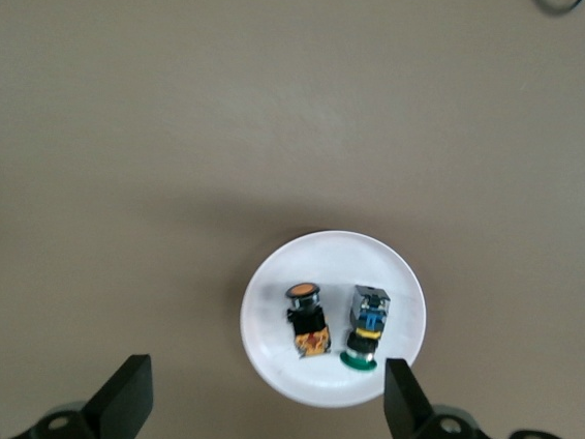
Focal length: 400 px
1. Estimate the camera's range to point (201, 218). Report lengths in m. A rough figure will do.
0.40 m
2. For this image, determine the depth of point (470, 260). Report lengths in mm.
411 mm
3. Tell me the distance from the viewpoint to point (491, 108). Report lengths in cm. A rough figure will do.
39 cm
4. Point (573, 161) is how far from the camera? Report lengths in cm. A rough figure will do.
40 cm
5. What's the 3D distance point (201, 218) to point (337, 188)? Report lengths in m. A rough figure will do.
0.14 m
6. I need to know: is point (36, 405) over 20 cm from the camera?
Yes
